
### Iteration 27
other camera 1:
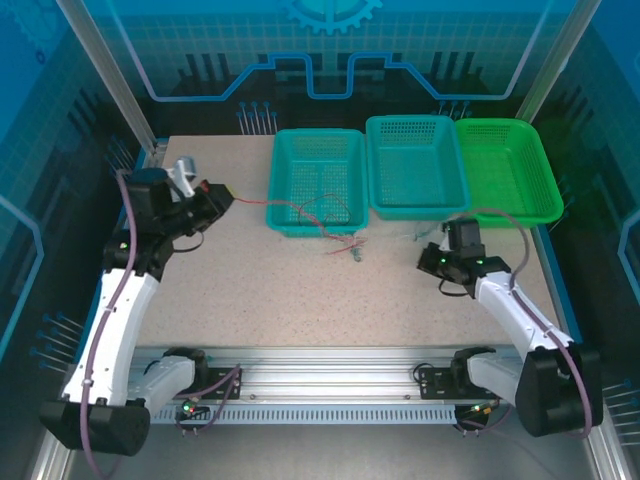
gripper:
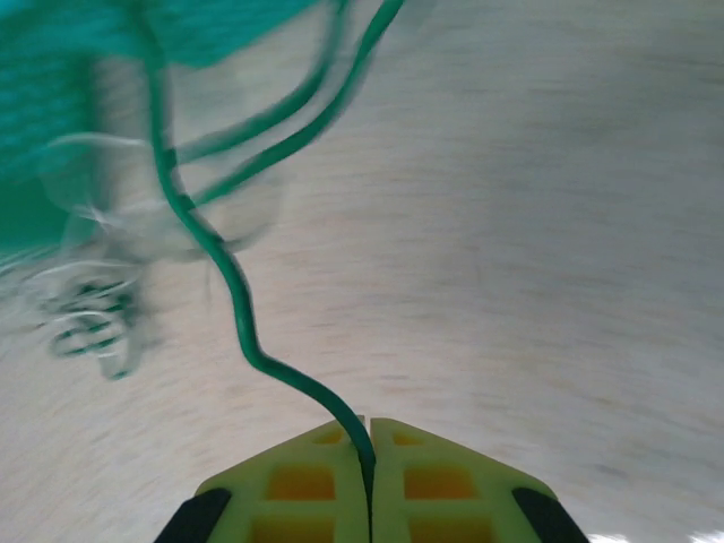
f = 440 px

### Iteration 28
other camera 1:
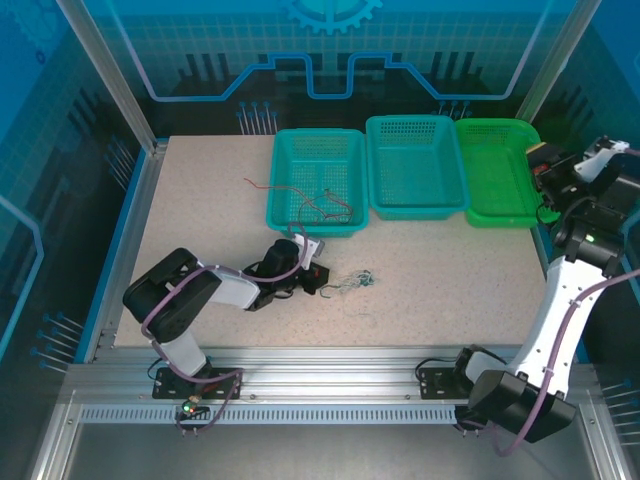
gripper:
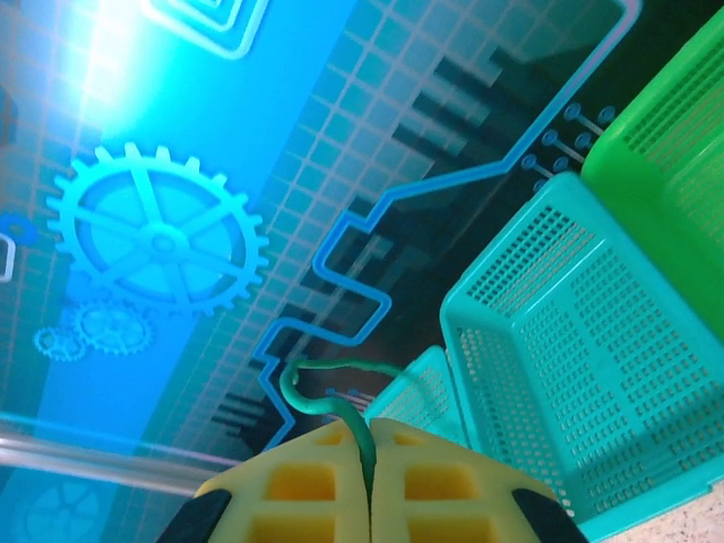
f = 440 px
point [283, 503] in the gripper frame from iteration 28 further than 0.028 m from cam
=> yes
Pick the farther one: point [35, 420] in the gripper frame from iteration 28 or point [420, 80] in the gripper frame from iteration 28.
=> Of the pair point [35, 420] in the gripper frame from iteration 28 and point [420, 80] in the gripper frame from iteration 28, the one farther out is point [35, 420] in the gripper frame from iteration 28.
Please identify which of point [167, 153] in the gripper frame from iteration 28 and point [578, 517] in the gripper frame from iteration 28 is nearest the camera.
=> Looking at point [167, 153] in the gripper frame from iteration 28 and point [578, 517] in the gripper frame from iteration 28, the camera sits closer to point [578, 517] in the gripper frame from iteration 28.
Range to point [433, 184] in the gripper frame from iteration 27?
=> The depth of point [433, 184] in the gripper frame from iteration 27 is 0.171 m.
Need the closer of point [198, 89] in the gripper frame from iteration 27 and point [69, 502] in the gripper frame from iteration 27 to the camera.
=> Of point [198, 89] in the gripper frame from iteration 27 and point [69, 502] in the gripper frame from iteration 27, the camera is closer to point [198, 89] in the gripper frame from iteration 27.
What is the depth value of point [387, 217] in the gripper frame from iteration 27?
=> Point [387, 217] in the gripper frame from iteration 27 is at a depth of 0.178 m.
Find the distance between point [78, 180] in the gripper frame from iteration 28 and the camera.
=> The photo places point [78, 180] in the gripper frame from iteration 28 at a depth of 0.544 m.
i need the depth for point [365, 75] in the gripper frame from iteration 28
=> The depth of point [365, 75] in the gripper frame from iteration 28 is 0.483 m.
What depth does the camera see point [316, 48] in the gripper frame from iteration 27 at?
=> The camera is separated from point [316, 48] in the gripper frame from iteration 27 by 0.194 m.
